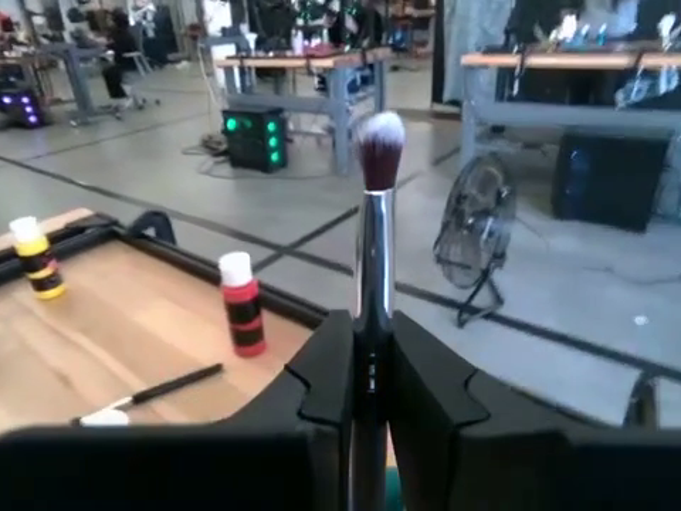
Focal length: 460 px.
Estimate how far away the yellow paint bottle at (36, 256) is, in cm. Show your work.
Physical span ≈ 9.9 cm
Edge pixels: (21, 219), (52, 296)
Span in pixels = √((52 - 21)² + (296 - 219)²) = 83 px
Distance = focal length · physical span / span in pixels = 460 · 9.9 / 83 = 54.9 cm
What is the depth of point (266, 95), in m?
3.602
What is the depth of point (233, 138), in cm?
376.2
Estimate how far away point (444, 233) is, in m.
2.071
